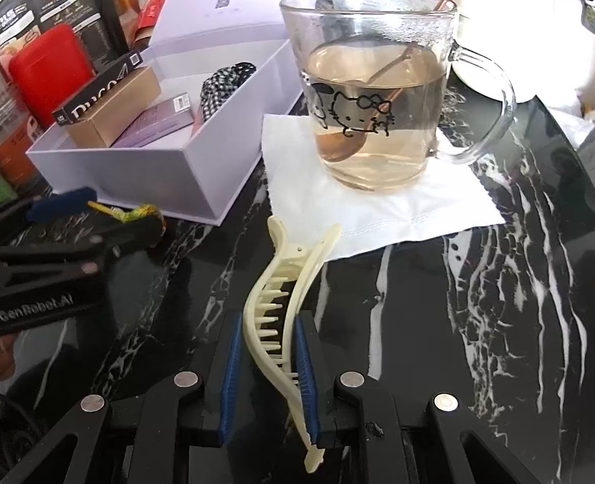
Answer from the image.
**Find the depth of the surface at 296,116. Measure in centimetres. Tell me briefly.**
Estimated at 22.4 cm.

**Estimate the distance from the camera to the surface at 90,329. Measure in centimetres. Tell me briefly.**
Maybe 15.3 cm.

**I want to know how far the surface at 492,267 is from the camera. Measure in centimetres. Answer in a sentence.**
I'd say 14.2 cm.

